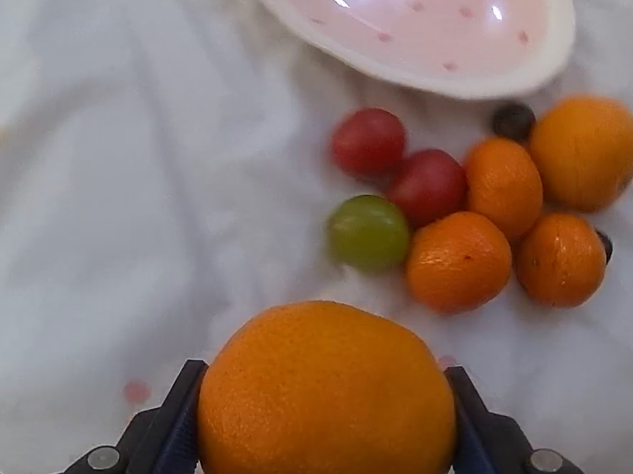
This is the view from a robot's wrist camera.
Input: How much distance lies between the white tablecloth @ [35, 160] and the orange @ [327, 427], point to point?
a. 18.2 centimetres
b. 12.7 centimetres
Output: a
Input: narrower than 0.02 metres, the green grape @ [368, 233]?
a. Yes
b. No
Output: b
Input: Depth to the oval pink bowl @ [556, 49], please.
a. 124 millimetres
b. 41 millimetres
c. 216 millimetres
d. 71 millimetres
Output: c
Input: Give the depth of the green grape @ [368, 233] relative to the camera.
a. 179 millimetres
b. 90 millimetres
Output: a
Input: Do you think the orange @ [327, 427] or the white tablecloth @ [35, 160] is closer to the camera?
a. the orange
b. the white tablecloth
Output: a
